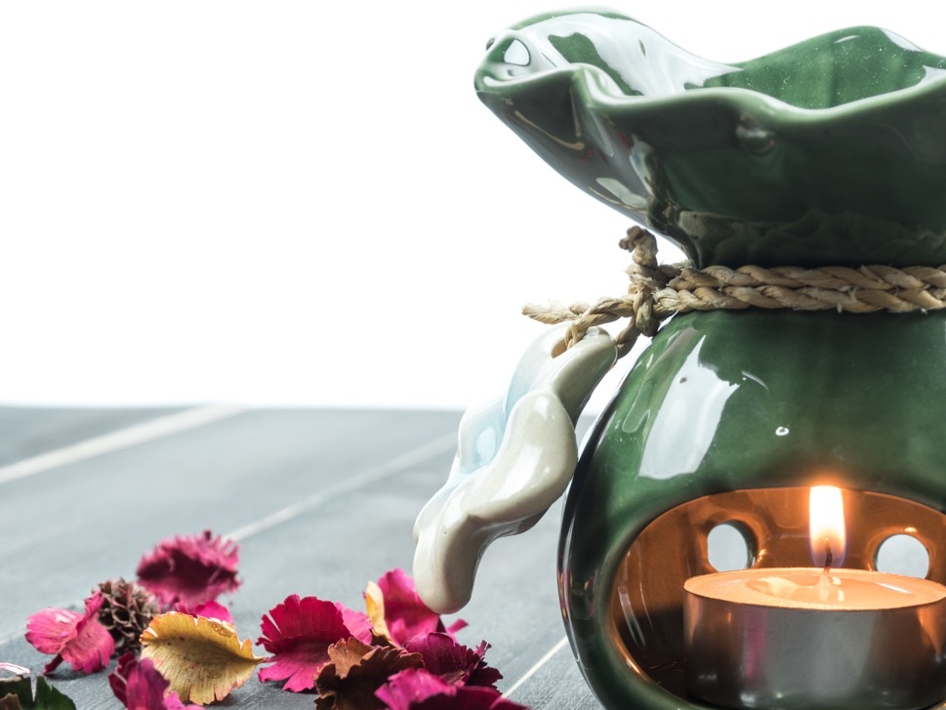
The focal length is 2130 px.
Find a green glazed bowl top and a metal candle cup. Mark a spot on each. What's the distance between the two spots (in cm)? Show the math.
Green glazed bowl top: pixel (813, 130), depth ≈ 28.0 cm
Metal candle cup: pixel (815, 640), depth ≈ 30.9 cm
Difference in the image plane ≈ 7.0 cm
Depth difference = 30.9 − 28.0 = 2.9 cm
Distance = √(difference in the image plane² + depth difference²) = √(7.0² + 2.9²) = 7.6 cm
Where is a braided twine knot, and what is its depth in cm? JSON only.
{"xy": [768, 291], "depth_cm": 30.4}
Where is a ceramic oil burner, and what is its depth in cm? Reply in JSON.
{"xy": [814, 395], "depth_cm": 30.0}
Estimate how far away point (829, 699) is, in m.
0.309
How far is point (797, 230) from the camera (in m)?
0.299
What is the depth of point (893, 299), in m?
0.301
